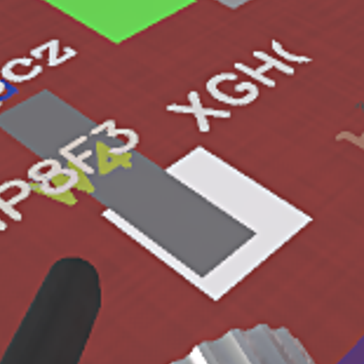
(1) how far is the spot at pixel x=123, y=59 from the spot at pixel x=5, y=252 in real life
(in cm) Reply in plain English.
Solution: distance from the spot at pixel x=5, y=252 to the spot at pixel x=123, y=59 is roughly 8.5 centimetres
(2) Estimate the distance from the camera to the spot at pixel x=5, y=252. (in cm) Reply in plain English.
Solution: From where the picture was taken, the spot at pixel x=5, y=252 is about 23.2 centimetres away.
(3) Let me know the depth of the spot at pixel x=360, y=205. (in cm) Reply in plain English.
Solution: The distance between the lens and the spot at pixel x=360, y=205 is 23.5 centimetres.
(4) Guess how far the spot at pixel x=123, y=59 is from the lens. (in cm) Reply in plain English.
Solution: The distance from the camera to the spot at pixel x=123, y=59 is 28.9 centimetres.
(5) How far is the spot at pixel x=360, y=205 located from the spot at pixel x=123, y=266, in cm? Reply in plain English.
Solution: The distance of the spot at pixel x=360, y=205 from the spot at pixel x=123, y=266 is about 6.5 centimetres.
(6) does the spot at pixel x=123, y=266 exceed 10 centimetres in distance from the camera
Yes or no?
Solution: yes
